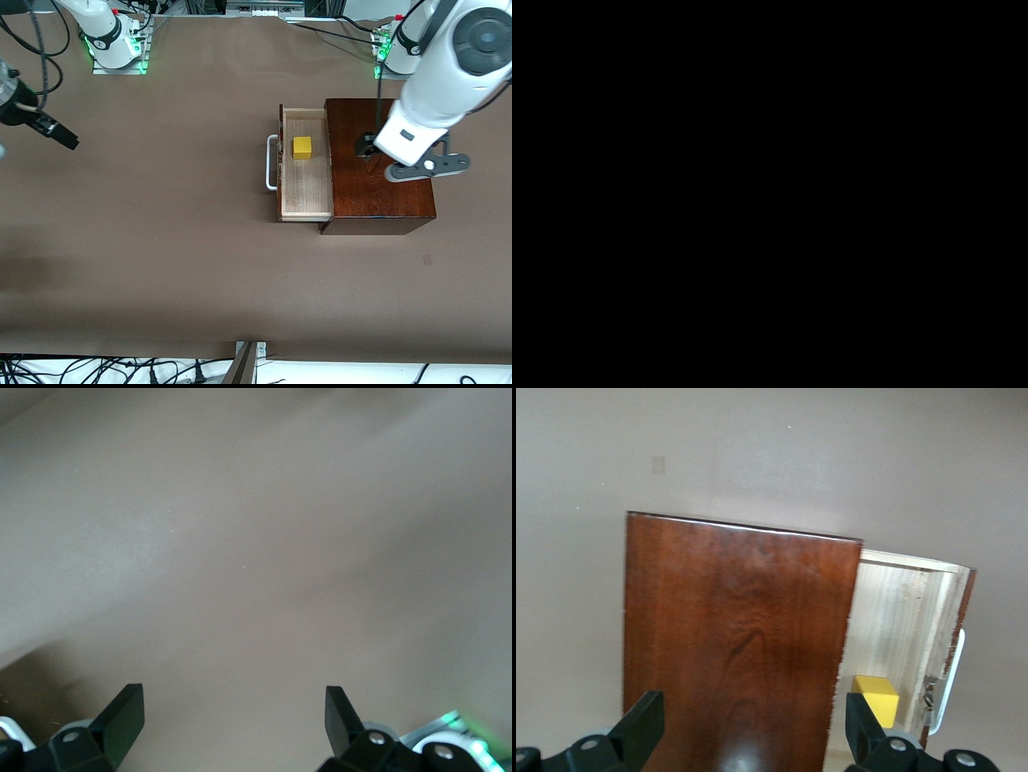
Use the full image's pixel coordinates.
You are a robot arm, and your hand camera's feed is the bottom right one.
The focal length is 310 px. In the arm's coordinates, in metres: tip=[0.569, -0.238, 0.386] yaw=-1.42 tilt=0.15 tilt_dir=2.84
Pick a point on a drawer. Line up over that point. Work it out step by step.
Drawer: at (892, 620)
Going straight down, the gripper lands at: (775, 603)
Gap right in the image ~ 0.156 m
Gap up in the image ~ -0.052 m
Image right, in the arm's axes = (cos(yaw), sin(yaw)) = (cos(-1.42), sin(-1.42)) = (0.150, -0.989)
Image up, in the arm's axes = (-sin(yaw), cos(yaw)) = (0.989, 0.150)
Move = gap right * image right + gap up * image up = 0.156 * (0.150, -0.989) + (-0.052) * (0.989, 0.150) = (-0.028, -0.162) m
Goal = tip + move = (0.569, -0.238) + (-0.028, -0.162) = (0.541, -0.400) m
Distance to move = sqrt((-0.028)**2 + (-0.162)**2) = 0.164 m
Lined up to begin with (within 0.02 m)? 0.164 >= 0.02, so no
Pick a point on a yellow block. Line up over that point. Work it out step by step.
Yellow block: at (876, 695)
Going straight down, the gripper lands at: (775, 603)
Gap right in the image ~ 0.126 m
Gap up in the image ~ -0.136 m
Image right, in the arm's axes = (cos(yaw), sin(yaw)) = (cos(-1.42), sin(-1.42)) = (0.150, -0.989)
Image up, in the arm's axes = (-sin(yaw), cos(yaw)) = (0.989, 0.150)
Move = gap right * image right + gap up * image up = 0.126 * (0.150, -0.989) + (-0.136) * (0.989, 0.150) = (-0.116, -0.145) m
Goal = tip + move = (0.569, -0.238) + (-0.116, -0.145) = (0.453, -0.383) m
Distance to move = sqrt((-0.116)**2 + (-0.145)**2) = 0.186 m
Lined up to begin with (within 0.02 m)? 0.186 >= 0.02, so no
